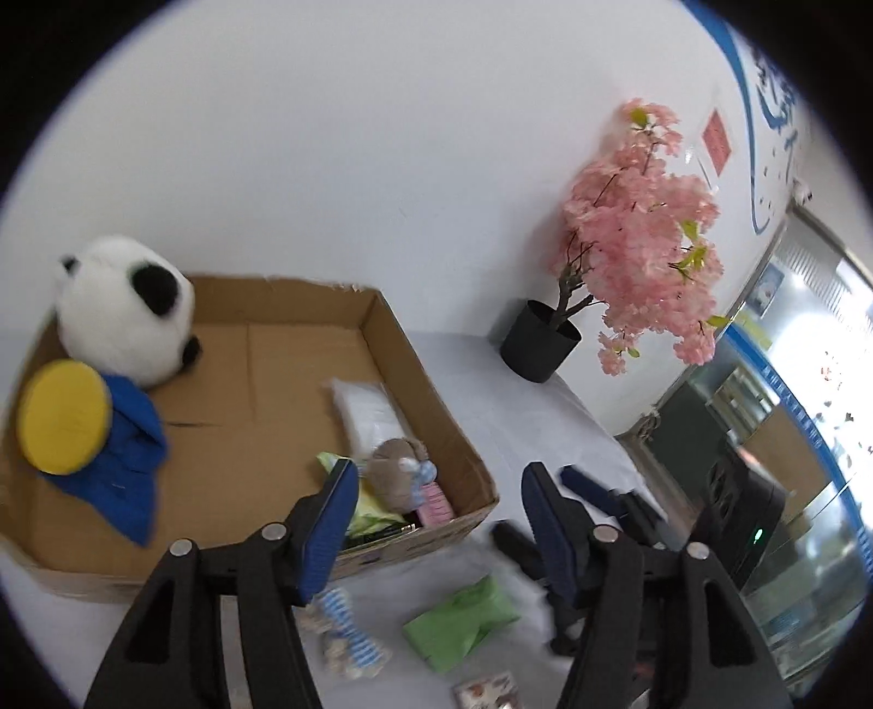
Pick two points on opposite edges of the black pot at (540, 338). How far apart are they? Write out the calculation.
Actual size ≈ 11.0 cm
Edge pixels: (513, 324), (561, 362)
Size in pixels = √((561 - 513)² + (362 - 324)²) = 61 px
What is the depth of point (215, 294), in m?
0.33
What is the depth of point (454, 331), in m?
0.59
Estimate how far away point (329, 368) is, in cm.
39.3
